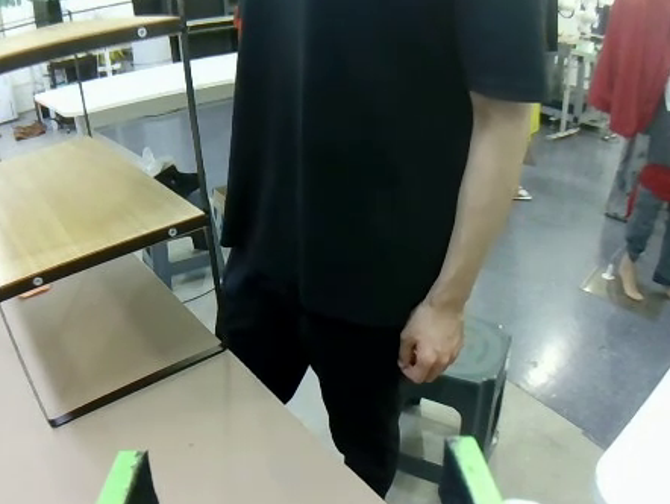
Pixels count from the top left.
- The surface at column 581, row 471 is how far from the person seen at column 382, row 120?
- ~132 cm
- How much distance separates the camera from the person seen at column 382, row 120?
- ~56 cm
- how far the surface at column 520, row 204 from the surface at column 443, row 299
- ~266 cm
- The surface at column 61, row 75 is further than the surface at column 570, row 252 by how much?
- ~248 cm
